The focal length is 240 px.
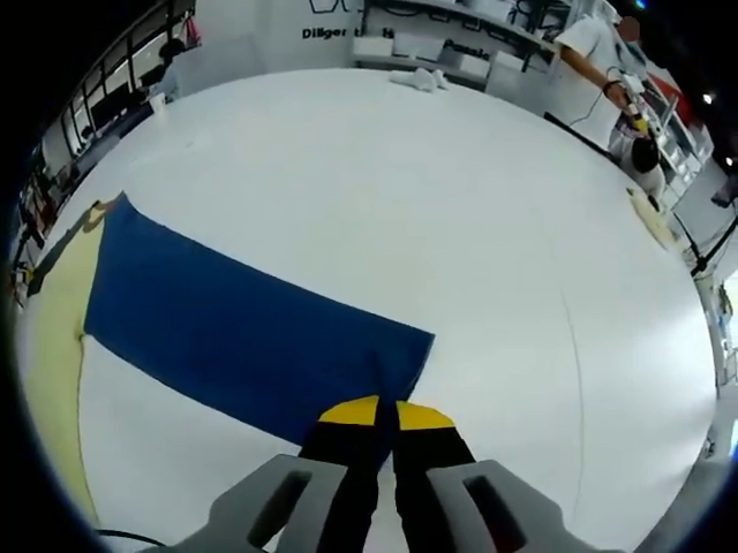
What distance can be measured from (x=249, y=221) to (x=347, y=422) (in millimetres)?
169

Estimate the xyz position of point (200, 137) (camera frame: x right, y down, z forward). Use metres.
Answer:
(-0.301, -0.250, 0.260)

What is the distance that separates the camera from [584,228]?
0.238 m

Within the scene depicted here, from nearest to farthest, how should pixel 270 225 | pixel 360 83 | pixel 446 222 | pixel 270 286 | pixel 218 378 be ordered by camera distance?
1. pixel 218 378
2. pixel 270 286
3. pixel 270 225
4. pixel 446 222
5. pixel 360 83

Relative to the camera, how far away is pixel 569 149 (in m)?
0.442

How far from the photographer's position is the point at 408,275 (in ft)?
0.539

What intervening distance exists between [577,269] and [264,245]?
0.291 meters

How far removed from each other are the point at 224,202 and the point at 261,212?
5.0 centimetres

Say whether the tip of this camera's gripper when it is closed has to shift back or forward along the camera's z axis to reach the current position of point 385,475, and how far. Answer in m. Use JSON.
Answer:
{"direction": "back", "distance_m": 0.028}

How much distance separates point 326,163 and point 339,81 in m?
0.442

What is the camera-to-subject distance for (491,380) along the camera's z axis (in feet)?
0.437

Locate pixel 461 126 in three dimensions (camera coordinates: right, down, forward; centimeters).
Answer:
(13.4, -27.5, 33.1)

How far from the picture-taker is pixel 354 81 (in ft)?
1.444

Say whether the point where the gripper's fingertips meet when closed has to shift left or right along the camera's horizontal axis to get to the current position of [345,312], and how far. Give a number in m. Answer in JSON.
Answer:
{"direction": "left", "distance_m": 0.033}

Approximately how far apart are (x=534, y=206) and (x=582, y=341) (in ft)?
0.533

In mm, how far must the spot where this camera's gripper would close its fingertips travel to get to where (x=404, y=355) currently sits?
19

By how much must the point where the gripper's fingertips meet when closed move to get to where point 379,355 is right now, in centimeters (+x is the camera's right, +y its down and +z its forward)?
(-1.3, -1.8, 0.6)

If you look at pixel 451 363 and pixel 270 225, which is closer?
pixel 451 363

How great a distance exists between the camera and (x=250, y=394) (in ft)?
0.367

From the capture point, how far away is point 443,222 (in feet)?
0.640

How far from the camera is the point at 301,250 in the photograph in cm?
16.5

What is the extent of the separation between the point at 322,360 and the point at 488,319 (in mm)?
109

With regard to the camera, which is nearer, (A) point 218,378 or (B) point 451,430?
(B) point 451,430

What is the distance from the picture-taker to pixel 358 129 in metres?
0.273

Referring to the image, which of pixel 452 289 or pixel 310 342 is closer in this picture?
pixel 310 342

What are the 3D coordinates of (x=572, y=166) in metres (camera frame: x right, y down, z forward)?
(0.417, -0.268, 0.364)

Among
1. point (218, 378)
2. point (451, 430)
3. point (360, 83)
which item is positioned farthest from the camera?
point (360, 83)
